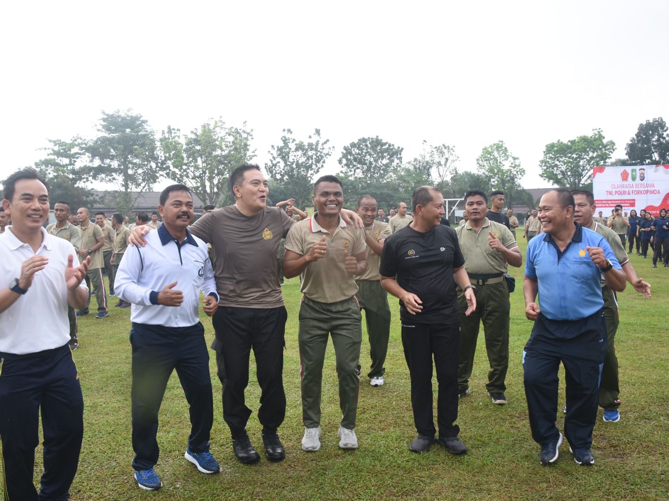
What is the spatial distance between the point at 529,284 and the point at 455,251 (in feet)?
2.36

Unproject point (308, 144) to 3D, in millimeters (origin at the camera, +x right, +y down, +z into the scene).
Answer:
(-3115, -12691, 61563)

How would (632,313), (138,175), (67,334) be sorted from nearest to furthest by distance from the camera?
(67,334) → (632,313) → (138,175)

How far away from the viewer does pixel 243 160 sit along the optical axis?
4657 cm

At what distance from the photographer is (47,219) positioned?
3.36 m

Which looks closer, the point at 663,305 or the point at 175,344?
the point at 175,344

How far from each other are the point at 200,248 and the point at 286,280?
13897mm

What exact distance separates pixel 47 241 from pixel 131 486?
1981 mm

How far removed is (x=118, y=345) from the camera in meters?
8.55

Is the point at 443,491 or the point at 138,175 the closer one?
the point at 443,491

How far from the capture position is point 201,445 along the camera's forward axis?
4.16 meters

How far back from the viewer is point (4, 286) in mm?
3100

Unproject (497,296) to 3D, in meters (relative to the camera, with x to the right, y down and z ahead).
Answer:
(1.79, 0.51, 5.71)

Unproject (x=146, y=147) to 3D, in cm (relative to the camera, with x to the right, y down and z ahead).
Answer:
(-1913, -1052, 5175)

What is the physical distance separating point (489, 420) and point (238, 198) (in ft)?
10.8

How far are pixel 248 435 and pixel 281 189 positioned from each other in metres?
54.2

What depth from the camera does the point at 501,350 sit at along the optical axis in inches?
223

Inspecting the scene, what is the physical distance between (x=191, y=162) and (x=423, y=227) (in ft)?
148

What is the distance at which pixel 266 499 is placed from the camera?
3722 millimetres

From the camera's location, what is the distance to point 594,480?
12.9 ft

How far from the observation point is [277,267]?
14.8 ft

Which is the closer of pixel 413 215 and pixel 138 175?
pixel 413 215

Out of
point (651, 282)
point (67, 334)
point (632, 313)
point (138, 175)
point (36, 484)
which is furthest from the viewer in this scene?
point (138, 175)
